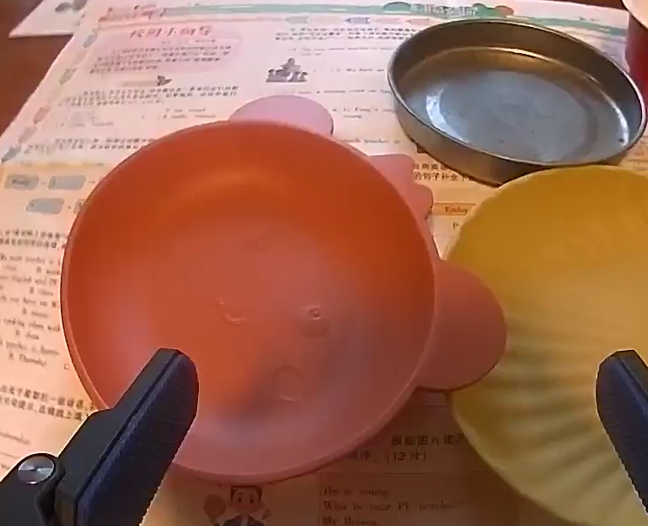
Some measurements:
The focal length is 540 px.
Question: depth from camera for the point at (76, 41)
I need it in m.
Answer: 0.337 metres

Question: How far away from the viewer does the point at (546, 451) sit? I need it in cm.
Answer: 16.0 centimetres

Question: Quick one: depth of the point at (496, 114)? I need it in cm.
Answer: 26.5 centimetres

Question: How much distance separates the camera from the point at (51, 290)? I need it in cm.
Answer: 21.7 centimetres

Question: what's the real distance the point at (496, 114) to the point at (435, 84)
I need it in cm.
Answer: 3.9 centimetres

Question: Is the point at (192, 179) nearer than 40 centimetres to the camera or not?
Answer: Yes

